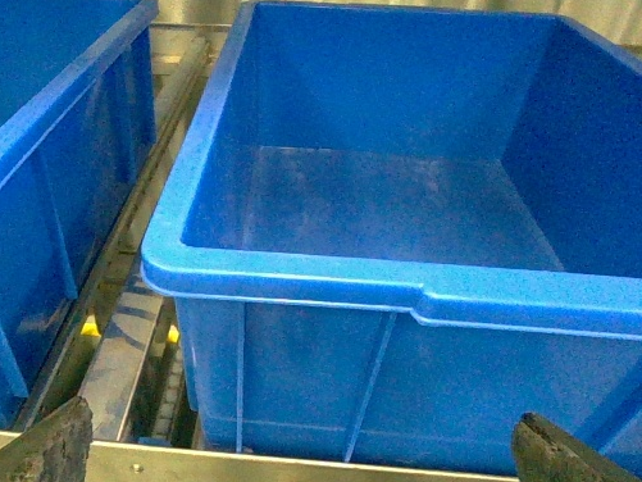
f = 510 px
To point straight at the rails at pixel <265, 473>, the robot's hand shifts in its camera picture down.
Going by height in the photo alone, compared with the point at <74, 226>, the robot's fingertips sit lower.
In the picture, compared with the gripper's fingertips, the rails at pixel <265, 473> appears lower.
